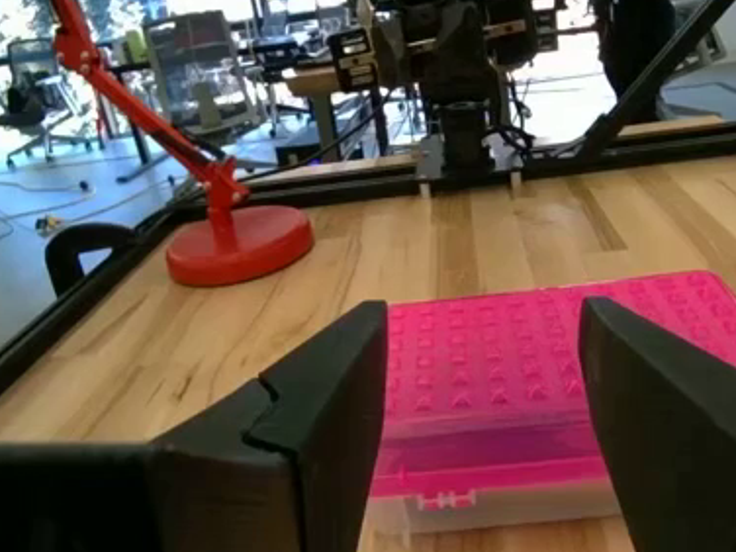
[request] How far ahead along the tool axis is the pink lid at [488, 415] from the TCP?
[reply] 13.2 cm
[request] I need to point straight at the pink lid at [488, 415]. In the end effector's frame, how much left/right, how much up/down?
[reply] 1.5 cm to the right, then 11.8 cm down
